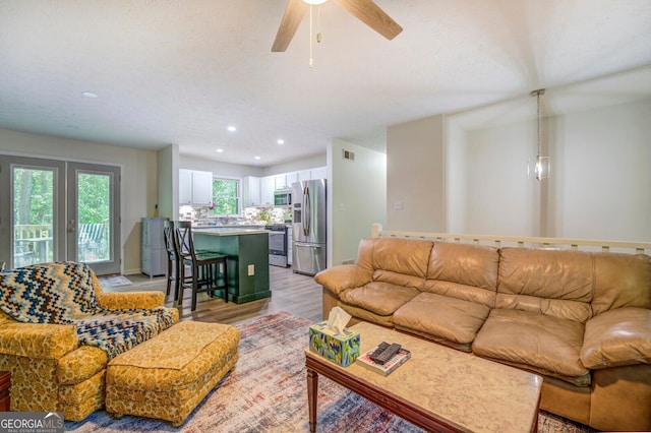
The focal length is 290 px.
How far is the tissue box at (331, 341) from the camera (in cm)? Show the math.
Edges: (308, 328), (360, 354)
Actual span: about 30.8 cm
Span in pixels = sqrt((360 - 308)^2 + (354 - 328)^2) = 58 px
Distance = focal length * actual span / span in pixels = 290 * 30.8 / 58 = 154.0 cm
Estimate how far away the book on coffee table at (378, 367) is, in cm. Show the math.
Edges: (356, 358), (407, 360)
Actual span: about 25.9 cm
Span in pixels = sqrt((407 - 356)^2 + (360 - 358)^2) = 51 px
Distance = focal length * actual span / span in pixels = 290 * 25.9 / 51 = 147.3 cm
